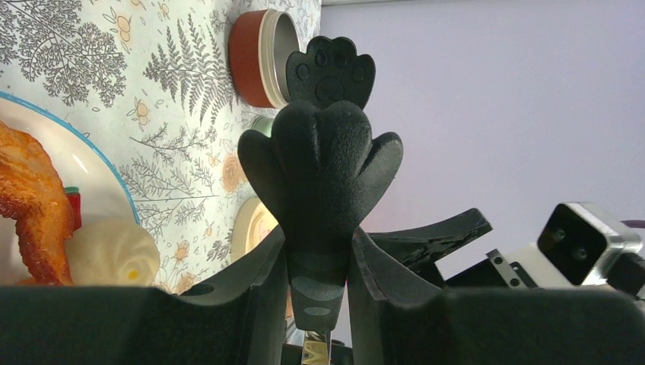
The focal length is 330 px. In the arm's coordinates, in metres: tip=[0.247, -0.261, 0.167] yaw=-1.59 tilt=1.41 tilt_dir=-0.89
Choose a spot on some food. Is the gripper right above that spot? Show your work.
Food: pixel (34, 203)
Where the gripper would land: (81, 210)
Offset right in the picture ≈ -0.022 m
Offset up in the picture ≈ 0.010 m
Picture right, in the arm's axes = (cos(yaw), sin(yaw)) = (cos(-1.59), sin(-1.59)) = (-0.019, -1.000)
Picture up, in the arm's axes = (-sin(yaw), cos(yaw)) = (1.000, -0.019)
Move = offset right × picture right + offset up × picture up = -0.022 × (-0.019, -1.000) + 0.010 × (1.000, -0.019) = (0.010, 0.022) m
Goal = tip + move = (0.247, -0.261) + (0.010, 0.022) = (0.257, -0.239) m
Length of the move = √(0.010² + 0.022²) = 0.024 m
Lined up (within 0.02 m)? 0.024 ≥ 0.02, so no
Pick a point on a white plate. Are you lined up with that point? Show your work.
White plate: pixel (86, 170)
Where the gripper would land: (81, 210)
Offset right in the picture ≈ 0.018 m
Offset up in the picture ≈ 0.019 m
Picture right, in the arm's axes = (cos(yaw), sin(yaw)) = (cos(-1.59), sin(-1.59)) = (-0.019, -1.000)
Picture up, in the arm's axes = (-sin(yaw), cos(yaw)) = (1.000, -0.019)
Move = offset right × picture right + offset up × picture up = 0.018 × (-0.019, -1.000) + 0.019 × (1.000, -0.019) = (0.019, -0.018) m
Goal = tip + move = (0.247, -0.261) + (0.019, -0.018) = (0.266, -0.279) m
Length of the move = √(0.019² + (-0.018)²) = 0.026 m
Lined up (within 0.02 m)? 0.026 ≥ 0.02, so no
